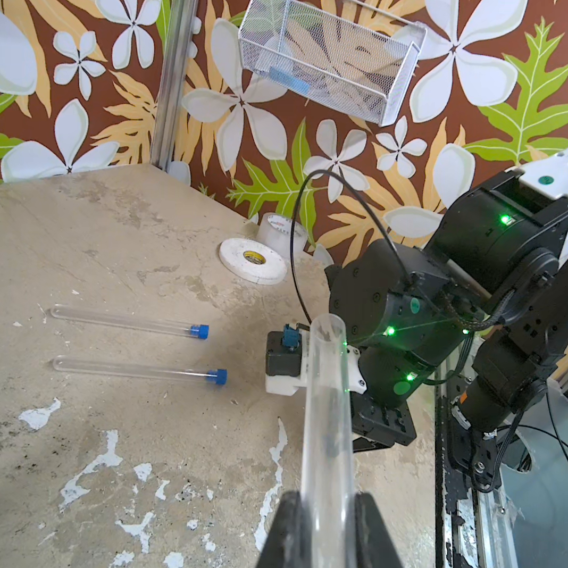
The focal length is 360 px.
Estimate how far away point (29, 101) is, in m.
0.529
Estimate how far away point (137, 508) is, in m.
0.281
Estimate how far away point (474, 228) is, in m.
0.263
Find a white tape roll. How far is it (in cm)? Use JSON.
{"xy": [248, 257], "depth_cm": 64.2}
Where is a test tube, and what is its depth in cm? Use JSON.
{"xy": [181, 328], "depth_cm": 43.7}
